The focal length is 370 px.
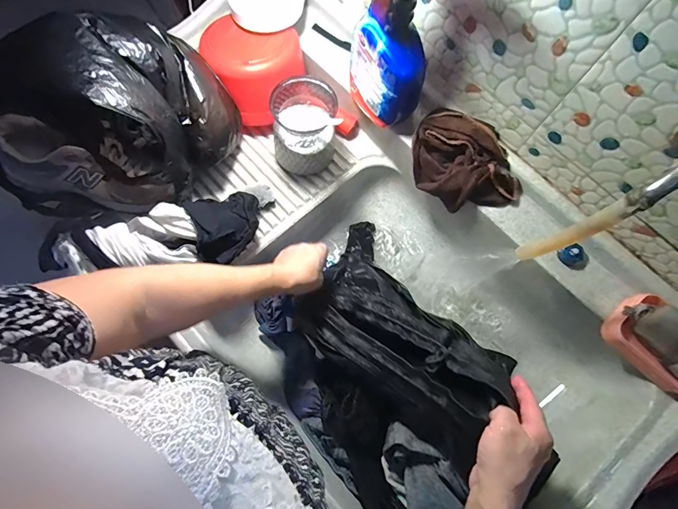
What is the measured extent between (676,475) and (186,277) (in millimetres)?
688

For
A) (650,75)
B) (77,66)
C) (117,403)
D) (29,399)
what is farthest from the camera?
(77,66)

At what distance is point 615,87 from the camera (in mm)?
402

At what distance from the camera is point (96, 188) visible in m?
0.560

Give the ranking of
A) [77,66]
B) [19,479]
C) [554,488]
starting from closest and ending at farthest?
[19,479] < [77,66] < [554,488]

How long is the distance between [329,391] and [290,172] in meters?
0.383

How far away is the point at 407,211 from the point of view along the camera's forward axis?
742 mm

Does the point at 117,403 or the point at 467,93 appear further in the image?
the point at 467,93

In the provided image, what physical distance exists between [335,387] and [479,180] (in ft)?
1.309

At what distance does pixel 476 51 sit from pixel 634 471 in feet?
1.902

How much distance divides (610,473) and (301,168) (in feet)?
2.042

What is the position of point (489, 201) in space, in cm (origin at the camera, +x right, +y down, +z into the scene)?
(23.1, -8.0, 58.1)

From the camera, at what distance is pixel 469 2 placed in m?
0.463

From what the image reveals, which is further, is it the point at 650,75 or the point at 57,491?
the point at 650,75

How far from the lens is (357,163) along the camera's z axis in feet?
2.224

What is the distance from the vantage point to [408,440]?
1.701 ft

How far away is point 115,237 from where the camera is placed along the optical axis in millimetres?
494

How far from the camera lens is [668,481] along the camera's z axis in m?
0.516

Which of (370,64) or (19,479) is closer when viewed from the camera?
(19,479)

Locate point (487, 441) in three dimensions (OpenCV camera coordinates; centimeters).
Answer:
(14.7, 18.6, 36.7)

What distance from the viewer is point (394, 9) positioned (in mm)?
458

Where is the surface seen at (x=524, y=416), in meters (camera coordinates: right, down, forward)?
(0.197, 0.173, 0.394)

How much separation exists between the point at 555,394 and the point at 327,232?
1.613 ft
